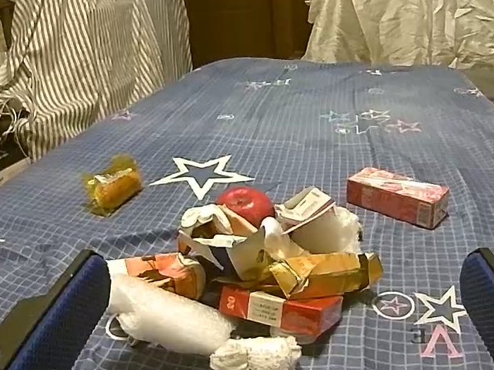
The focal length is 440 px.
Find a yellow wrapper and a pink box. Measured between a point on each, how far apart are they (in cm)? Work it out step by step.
Yellow wrapper: at (111, 188), depth ≈ 53.5 cm
Pink box: at (396, 196), depth ≈ 50.8 cm
Difference across the image ≈ 36.1 cm
Depth difference = 53.5 − 50.8 = 2.7 cm
Straight-line distance = √(difference across the image² + depth difference²) = √(36.1² + 2.7²) = 36.2 cm
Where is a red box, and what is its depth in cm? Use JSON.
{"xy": [279, 309], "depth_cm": 32.1}
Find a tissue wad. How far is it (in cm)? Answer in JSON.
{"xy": [257, 364], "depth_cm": 27.0}
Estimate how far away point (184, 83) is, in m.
1.175
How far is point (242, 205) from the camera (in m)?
0.446
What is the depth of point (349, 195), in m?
0.553
